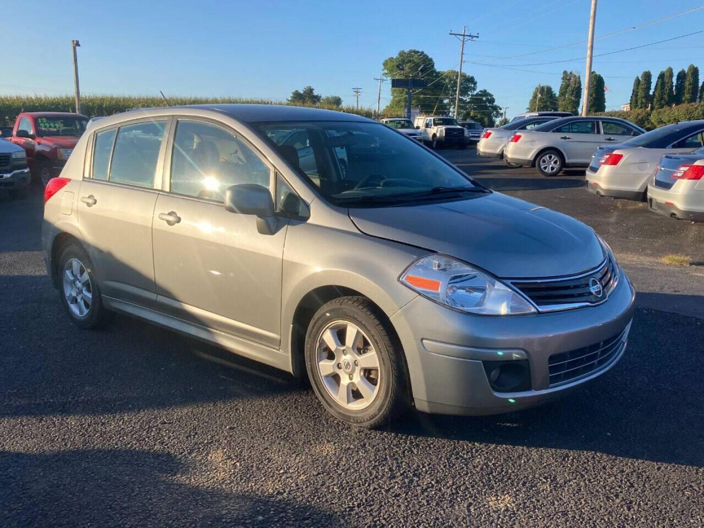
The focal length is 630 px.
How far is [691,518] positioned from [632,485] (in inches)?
11.4

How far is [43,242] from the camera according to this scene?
5379 millimetres

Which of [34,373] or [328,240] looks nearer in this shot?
[328,240]

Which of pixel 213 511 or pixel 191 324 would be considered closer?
pixel 213 511

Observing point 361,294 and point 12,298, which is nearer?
point 361,294

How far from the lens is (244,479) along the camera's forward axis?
3.01m

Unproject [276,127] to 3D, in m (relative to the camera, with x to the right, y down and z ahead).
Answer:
(-0.49, -0.88, 4.10)

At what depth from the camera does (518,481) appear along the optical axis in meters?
2.99

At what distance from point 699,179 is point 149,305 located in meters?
6.94

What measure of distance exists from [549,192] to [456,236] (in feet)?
37.9

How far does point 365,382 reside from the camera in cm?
339

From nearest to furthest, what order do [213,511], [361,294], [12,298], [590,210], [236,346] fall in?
[213,511], [361,294], [236,346], [12,298], [590,210]

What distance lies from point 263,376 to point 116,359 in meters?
1.16

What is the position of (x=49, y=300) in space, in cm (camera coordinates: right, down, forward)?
(-287, 35, 600)

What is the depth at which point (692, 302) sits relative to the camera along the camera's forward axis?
5.65 m

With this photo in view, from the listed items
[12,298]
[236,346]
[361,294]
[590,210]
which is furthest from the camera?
[590,210]

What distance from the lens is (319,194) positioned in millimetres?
3666

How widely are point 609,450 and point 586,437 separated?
6.1 inches

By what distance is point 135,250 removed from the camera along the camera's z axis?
176 inches

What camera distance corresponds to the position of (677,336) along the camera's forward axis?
4.86 metres

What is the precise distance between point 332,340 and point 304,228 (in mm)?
654

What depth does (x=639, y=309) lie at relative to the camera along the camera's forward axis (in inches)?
216

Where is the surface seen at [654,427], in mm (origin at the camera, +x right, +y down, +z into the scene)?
(1670, 900, 3488)
